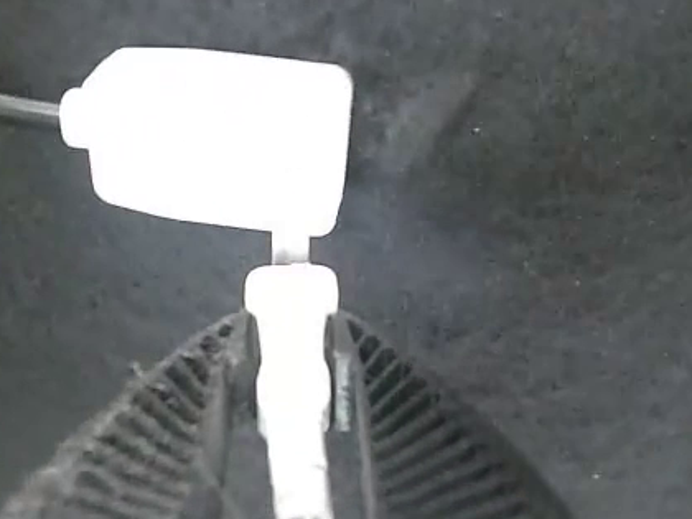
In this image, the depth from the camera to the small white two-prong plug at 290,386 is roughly 12 cm.
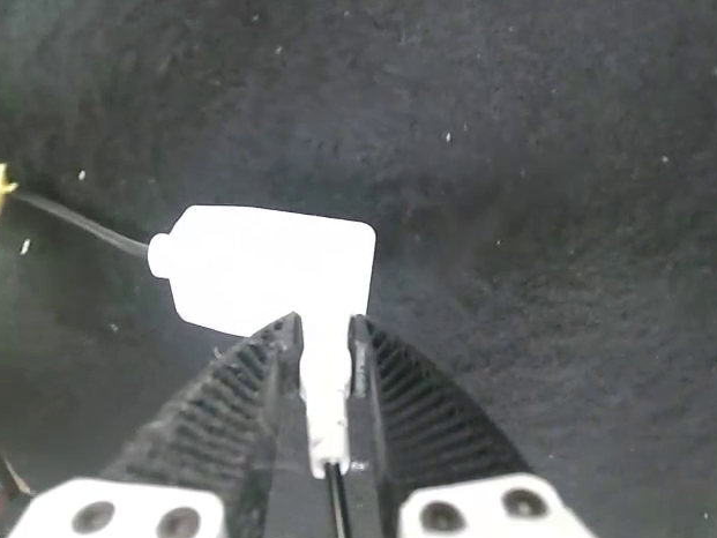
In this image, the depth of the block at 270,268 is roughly 14 cm.
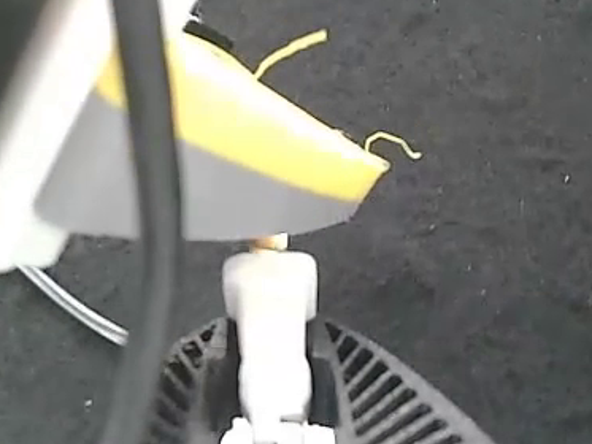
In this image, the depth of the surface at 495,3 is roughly 28 cm.
